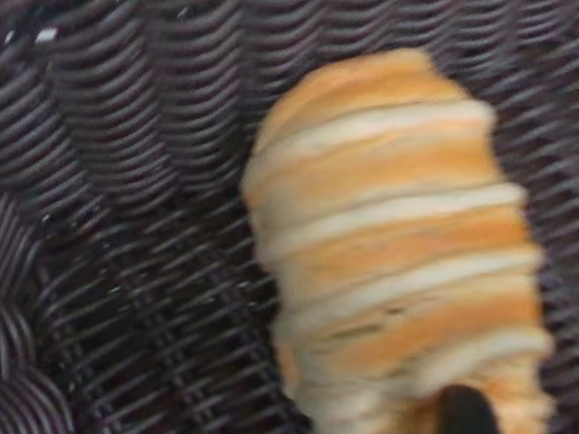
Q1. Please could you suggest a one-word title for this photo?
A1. Bakery

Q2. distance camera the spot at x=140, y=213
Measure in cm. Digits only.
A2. 23.2

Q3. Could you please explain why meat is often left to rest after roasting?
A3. Resting helps the meat hold on to its juices when it is carved.

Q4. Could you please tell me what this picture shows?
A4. A golden-brown piece of bread or pastry with pale ridges rests against dark woven wicker, with a dark tip visible at the bottom edge.

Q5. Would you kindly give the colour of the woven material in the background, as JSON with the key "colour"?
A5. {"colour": "dark brown"}

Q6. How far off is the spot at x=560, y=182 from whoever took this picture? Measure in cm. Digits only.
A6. 24.8

